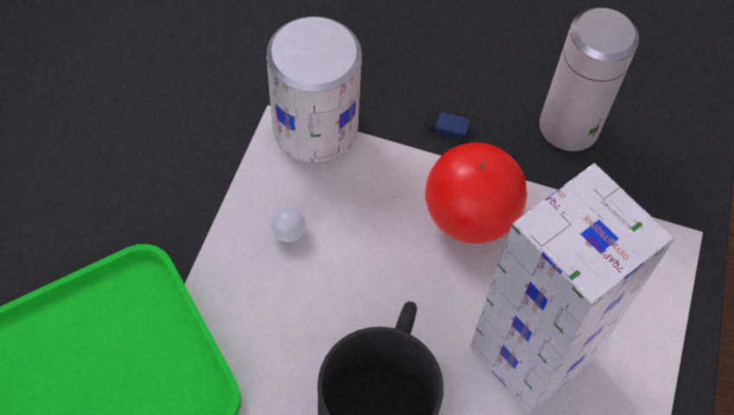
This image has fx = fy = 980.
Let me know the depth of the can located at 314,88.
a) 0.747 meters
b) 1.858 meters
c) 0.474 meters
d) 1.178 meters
a
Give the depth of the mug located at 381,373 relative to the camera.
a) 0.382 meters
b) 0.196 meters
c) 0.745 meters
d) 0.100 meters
c
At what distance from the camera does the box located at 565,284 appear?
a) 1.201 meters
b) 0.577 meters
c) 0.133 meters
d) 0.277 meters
b
